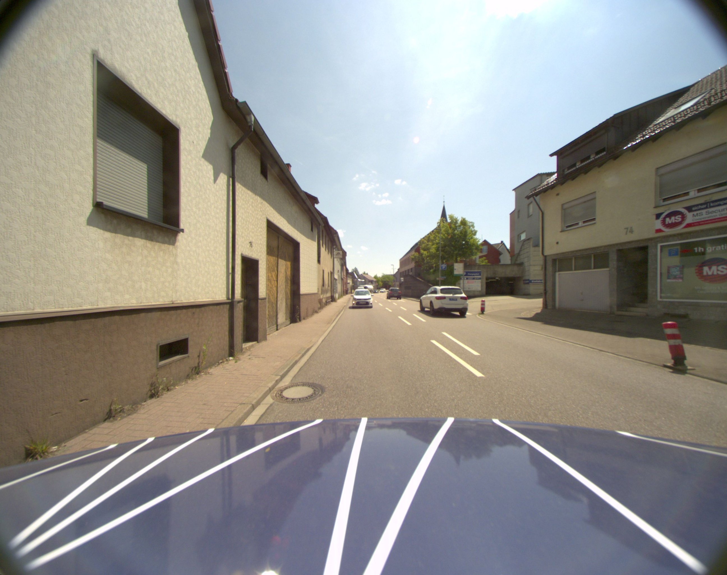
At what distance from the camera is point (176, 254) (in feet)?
12.3

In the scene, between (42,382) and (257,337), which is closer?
(42,382)

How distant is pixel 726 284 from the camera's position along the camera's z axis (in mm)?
8154

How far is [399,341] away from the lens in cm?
828

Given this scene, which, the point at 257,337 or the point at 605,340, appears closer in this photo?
the point at 257,337

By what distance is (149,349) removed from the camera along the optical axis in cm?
325

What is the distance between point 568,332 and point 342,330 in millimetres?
8783

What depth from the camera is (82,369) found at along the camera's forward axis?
2.47 m

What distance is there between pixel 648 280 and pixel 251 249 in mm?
14655

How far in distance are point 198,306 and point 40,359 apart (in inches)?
84.1

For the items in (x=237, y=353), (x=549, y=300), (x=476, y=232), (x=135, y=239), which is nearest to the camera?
(x=135, y=239)

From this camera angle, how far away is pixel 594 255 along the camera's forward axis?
40.5 ft

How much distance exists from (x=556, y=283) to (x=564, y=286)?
1.77 feet

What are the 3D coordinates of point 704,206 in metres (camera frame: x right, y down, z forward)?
(11.36, -2.79, 8.54)

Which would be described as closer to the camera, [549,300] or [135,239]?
[135,239]

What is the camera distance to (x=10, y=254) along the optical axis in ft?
6.63

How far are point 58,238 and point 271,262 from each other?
20.1 feet

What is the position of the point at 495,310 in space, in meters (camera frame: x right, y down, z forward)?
(9.38, 1.48, 18.39)

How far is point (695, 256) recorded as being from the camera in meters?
8.85

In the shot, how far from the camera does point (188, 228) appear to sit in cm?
403

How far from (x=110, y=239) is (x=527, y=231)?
37.8 m

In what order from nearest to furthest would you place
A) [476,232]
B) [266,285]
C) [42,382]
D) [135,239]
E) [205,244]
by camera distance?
[42,382] → [135,239] → [205,244] → [266,285] → [476,232]

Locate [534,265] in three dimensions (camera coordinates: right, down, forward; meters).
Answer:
(17.83, -2.65, 26.87)
